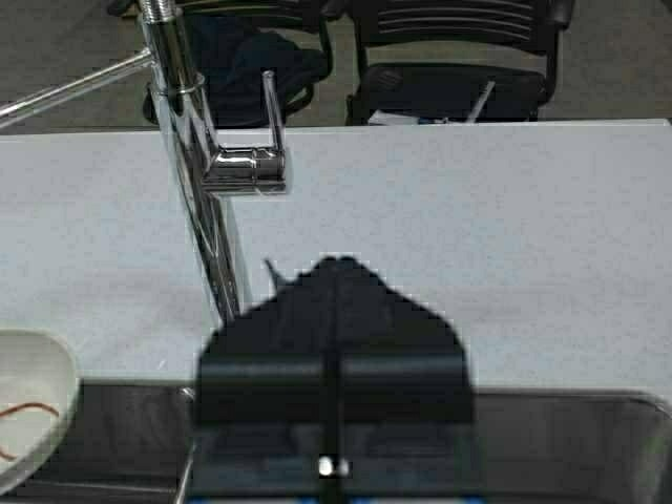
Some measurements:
The point at (594, 91) appears at a camera distance of 105.4 inches.
The depth at the point at (486, 362) is 22.6 inches.
Between the point at (132, 149) and the point at (584, 101), the one that comes first in depth is the point at (132, 149).
